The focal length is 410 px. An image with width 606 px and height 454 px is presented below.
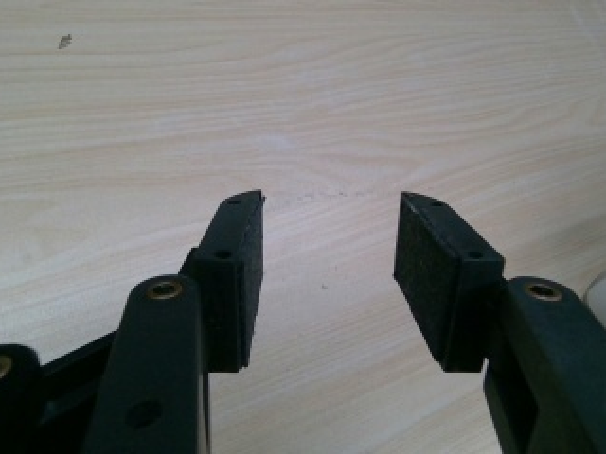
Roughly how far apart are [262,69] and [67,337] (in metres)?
0.208

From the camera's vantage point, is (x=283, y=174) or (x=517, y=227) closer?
(x=283, y=174)

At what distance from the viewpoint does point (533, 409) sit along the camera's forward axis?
0.067 meters

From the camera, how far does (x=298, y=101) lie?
10.86 inches

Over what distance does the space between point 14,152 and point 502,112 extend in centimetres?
33.6

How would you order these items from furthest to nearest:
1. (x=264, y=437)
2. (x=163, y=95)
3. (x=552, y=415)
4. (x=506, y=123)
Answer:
(x=506, y=123) → (x=163, y=95) → (x=264, y=437) → (x=552, y=415)

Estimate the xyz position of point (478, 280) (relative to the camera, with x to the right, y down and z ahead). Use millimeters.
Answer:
(34, 11, 80)

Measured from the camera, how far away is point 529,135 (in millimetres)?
323

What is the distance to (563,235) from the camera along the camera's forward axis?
26.8 centimetres

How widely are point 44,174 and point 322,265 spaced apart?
143 millimetres

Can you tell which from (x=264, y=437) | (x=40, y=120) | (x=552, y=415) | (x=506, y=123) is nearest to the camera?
(x=552, y=415)

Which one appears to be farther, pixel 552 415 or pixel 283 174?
pixel 283 174

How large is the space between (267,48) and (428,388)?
0.816ft

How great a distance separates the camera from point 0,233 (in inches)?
7.03

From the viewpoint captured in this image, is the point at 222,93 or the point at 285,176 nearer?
the point at 285,176

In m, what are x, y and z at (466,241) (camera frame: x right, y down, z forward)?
(0.034, 0.003, 0.086)

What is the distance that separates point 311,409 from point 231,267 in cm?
11.5

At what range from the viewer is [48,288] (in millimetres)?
171

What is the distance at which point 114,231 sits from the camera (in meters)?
0.192

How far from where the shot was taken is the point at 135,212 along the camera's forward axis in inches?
7.89

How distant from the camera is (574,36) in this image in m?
0.455

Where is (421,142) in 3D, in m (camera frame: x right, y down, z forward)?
(0.082, -0.058, 0.283)

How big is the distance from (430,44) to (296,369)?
1.031ft
